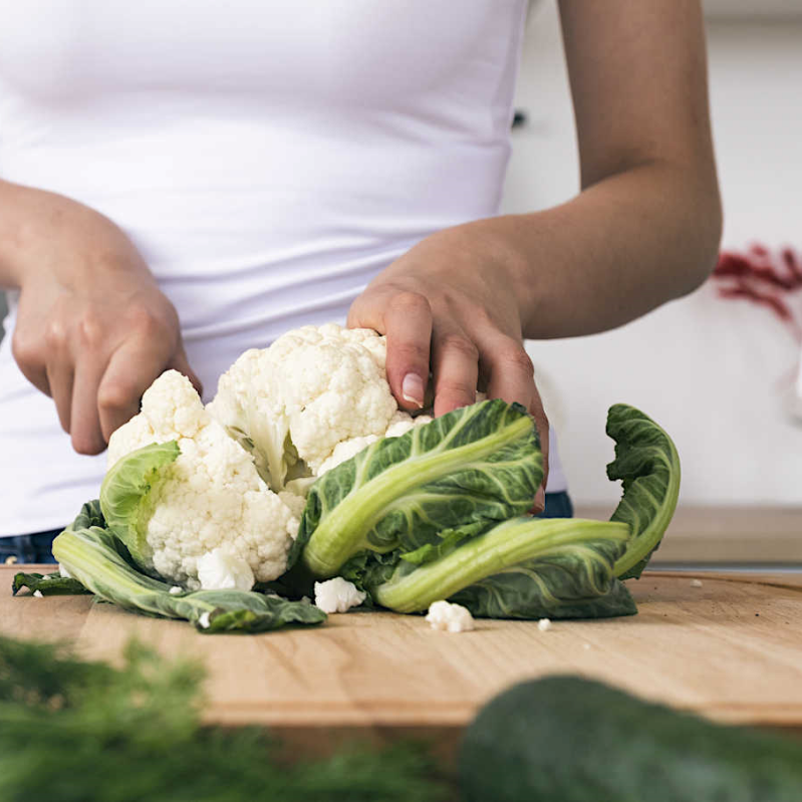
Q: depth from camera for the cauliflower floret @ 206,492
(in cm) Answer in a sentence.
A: I'd say 92.3 centimeters.
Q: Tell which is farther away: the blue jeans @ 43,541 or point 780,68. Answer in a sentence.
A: That's point 780,68.
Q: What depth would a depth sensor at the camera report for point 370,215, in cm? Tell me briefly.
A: Approximately 107.8 centimeters.
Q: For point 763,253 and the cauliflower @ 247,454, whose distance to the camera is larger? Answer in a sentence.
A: That's point 763,253.
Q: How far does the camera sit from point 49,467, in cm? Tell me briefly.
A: Depth: 105.9 centimeters.
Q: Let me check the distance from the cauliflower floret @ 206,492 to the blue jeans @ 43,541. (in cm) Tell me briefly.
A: Somewhere around 18.3 centimeters.
